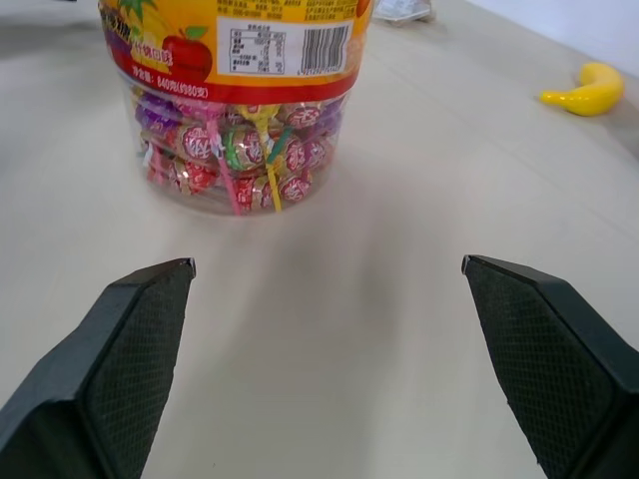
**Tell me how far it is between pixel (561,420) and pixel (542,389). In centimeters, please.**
0.6

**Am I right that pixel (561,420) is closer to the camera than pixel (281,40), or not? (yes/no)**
yes

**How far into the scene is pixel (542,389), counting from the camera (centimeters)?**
6.9

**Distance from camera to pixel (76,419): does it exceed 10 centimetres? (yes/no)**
no

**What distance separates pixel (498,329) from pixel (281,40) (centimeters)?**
13.7

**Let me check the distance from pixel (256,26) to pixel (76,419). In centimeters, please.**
14.8

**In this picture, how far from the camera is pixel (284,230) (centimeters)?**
24.4

